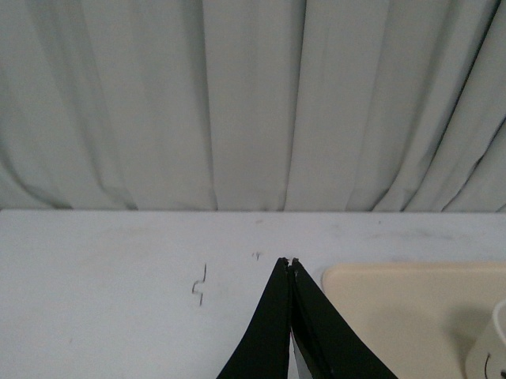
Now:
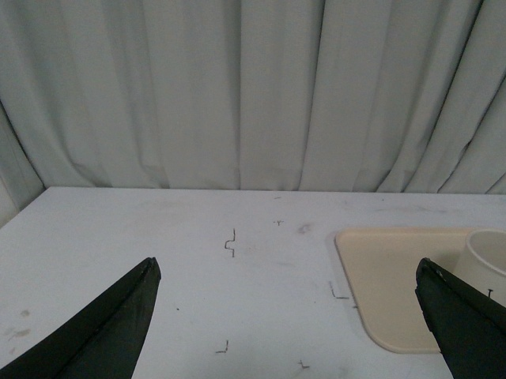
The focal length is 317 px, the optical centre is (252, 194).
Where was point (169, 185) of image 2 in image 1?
[137, 207]
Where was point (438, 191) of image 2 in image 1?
[443, 210]
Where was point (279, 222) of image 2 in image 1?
[258, 254]
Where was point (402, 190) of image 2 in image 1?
[402, 209]
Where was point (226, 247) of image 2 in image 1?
[194, 291]
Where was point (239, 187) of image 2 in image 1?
[216, 208]
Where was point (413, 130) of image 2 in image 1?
[415, 146]
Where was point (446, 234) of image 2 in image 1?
[452, 269]
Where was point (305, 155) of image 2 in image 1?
[289, 175]
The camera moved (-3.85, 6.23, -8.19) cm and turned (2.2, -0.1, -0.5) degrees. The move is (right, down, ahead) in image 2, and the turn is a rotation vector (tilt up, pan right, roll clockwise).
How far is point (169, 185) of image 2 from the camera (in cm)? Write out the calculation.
Same point in image 1: (137, 207)
Lens distortion: small
With the camera's turn undone = (137, 207) rotated by (-2.2, 0.1, 0.5) degrees = (137, 218)
Parallax in y = 218 − 185 = 33 px
Pixels from centre = 218 − 194 = 24 px
Depth = (focal length × move down − pixels from centre × move ahead) ÷ parallax = (317 × 6.23 − 24 × (-8.19)) ÷ 33 = (1974.91 − (-196.56)) ÷ 33 = 2171.47 ÷ 33 = 65.8 cm
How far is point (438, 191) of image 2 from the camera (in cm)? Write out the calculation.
Same point in image 1: (443, 210)
Lens distortion: small
With the camera's turn undone = (443, 210) rotated by (-2.2, 0.1, 0.5) degrees = (444, 224)
Parallax in y = 224 − 191 = 33 px
Pixels from centre = 224 − 194 = 30 px
Depth = (focal length × move down − pixels from centre × move ahead) ÷ parallax = (317 × 6.23 − 30 × (-8.19)) ÷ 33 = (1974.91 − (-245.7)) ÷ 33 = 2220.61 ÷ 33 = 67.3 cm
